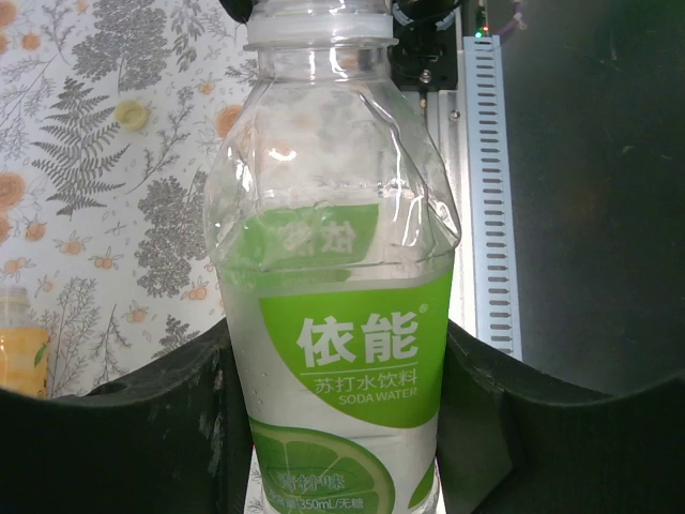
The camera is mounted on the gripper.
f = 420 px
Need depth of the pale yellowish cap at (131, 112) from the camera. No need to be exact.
0.44 meters.

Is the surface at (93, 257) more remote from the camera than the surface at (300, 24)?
Yes.

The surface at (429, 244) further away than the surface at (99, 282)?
No.

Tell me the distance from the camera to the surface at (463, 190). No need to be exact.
I'd say 0.41 meters.

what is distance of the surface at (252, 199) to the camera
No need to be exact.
Looks like 0.08 meters.

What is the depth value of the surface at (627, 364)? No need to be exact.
Approximately 0.37 meters.

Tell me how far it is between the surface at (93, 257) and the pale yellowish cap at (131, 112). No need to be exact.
Estimated: 0.16 meters.

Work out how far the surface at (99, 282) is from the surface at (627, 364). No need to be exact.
About 0.49 meters apart.

